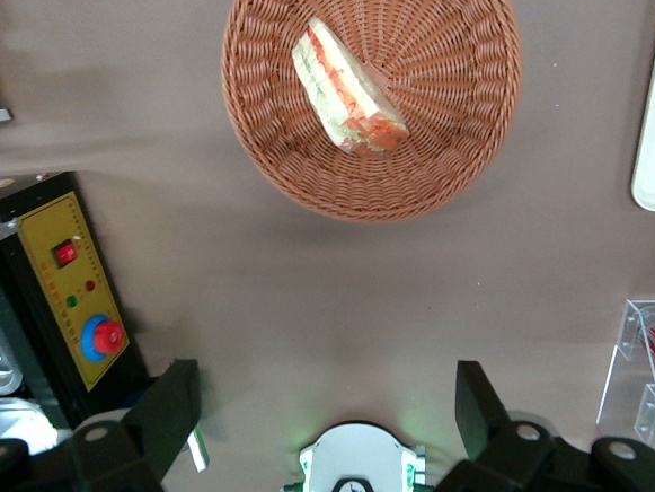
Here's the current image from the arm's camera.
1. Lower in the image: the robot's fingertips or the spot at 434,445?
the spot at 434,445
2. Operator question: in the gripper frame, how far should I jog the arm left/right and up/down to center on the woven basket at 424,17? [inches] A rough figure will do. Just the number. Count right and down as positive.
(3, -8)
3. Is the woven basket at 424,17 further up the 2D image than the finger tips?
yes
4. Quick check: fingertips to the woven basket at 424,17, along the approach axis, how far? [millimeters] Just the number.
316
